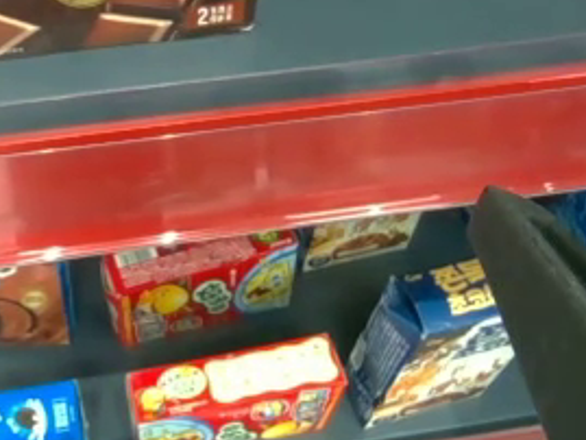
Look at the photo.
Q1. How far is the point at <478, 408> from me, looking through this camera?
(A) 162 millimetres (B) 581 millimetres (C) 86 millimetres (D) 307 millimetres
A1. B

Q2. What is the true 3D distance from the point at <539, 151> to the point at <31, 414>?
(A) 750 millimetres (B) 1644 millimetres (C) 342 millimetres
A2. C

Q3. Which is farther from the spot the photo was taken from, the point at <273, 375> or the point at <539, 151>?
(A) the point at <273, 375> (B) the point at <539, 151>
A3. A

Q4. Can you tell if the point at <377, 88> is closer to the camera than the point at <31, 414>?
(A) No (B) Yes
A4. B

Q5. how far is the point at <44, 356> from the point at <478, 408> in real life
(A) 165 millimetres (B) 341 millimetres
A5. B

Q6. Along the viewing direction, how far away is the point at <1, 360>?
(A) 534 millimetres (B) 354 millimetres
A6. A

